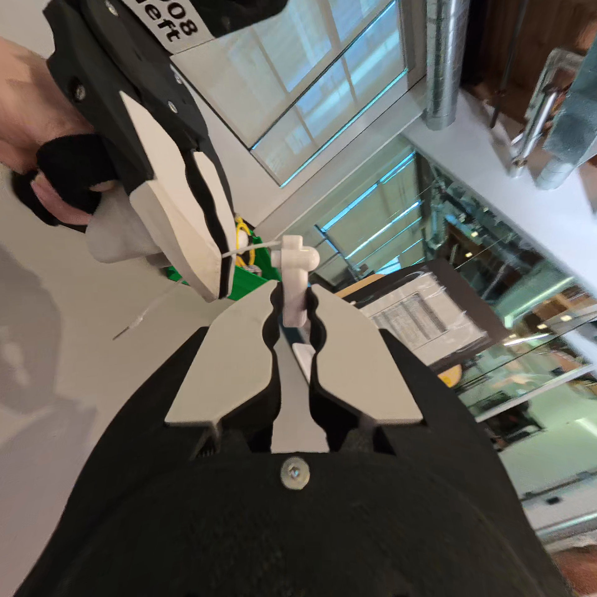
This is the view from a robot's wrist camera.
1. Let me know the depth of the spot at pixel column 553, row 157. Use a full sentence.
The spot at pixel column 553, row 157 sits 2139 millimeters from the camera.
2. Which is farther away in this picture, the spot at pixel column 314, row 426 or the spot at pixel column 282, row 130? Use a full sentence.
When the spot at pixel column 314, row 426 and the spot at pixel column 282, row 130 are compared by camera distance, the farther is the spot at pixel column 282, row 130.
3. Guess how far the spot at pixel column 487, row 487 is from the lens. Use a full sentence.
The camera depth at the spot at pixel column 487, row 487 is 51 millimeters.
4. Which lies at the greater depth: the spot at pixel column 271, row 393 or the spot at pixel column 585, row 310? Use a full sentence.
Between the spot at pixel column 271, row 393 and the spot at pixel column 585, row 310, the object deeper in the scene is the spot at pixel column 585, row 310.
